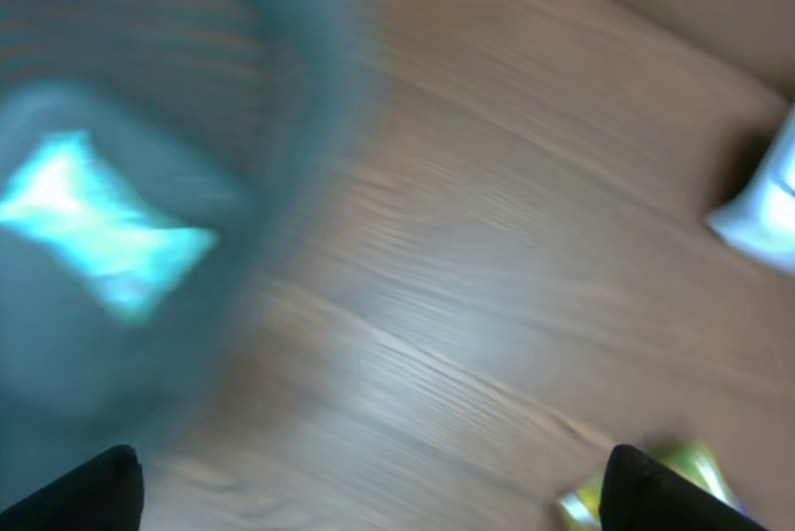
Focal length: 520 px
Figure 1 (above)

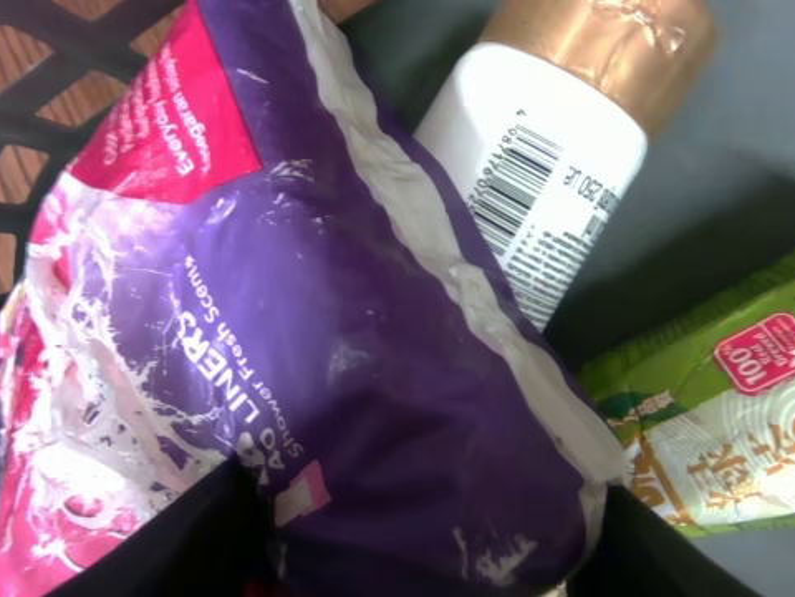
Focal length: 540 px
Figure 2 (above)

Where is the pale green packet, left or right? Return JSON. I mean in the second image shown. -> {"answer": "right"}
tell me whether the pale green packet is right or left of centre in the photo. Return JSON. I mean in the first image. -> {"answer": "left"}
